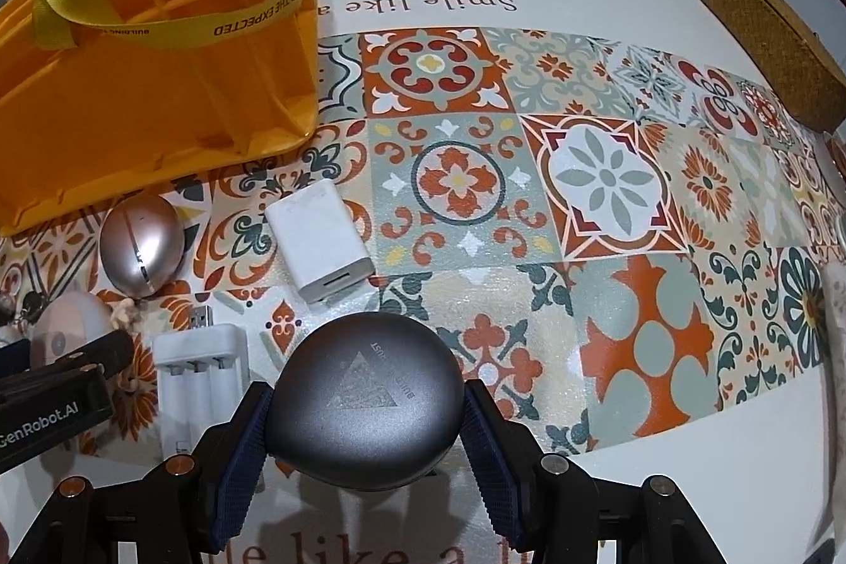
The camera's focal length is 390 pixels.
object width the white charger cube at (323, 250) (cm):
3.5
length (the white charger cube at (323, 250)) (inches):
2.0
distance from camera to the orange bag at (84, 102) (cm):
14.2
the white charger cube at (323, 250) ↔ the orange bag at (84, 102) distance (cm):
14.9
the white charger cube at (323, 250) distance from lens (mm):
167
